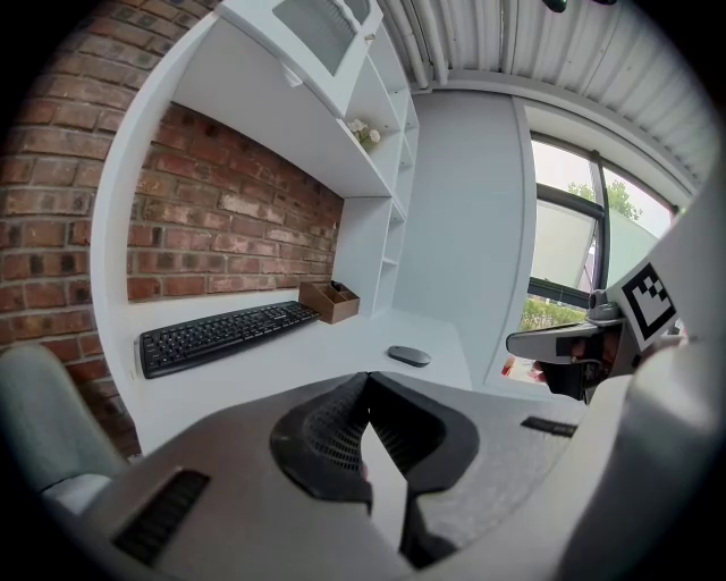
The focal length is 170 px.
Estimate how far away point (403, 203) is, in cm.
88.7
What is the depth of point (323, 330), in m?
0.497
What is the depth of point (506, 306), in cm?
95.9
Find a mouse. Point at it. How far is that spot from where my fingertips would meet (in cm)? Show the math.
Where the fingertips would meet: at (377, 368), depth ≈ 11.0 cm
Mouse: at (407, 356), depth ≈ 38.8 cm
Ahead = object depth - fingertip depth = 38.8 - 11.0 = 27.8 cm
Right of the fingertips ≈ 9.3 cm
Down from the fingertips ≈ 10.7 cm
Straight-line distance = √(ahead² + right² + down²) = √(27.8² + 9.3² + 10.7²) = 31.2 cm
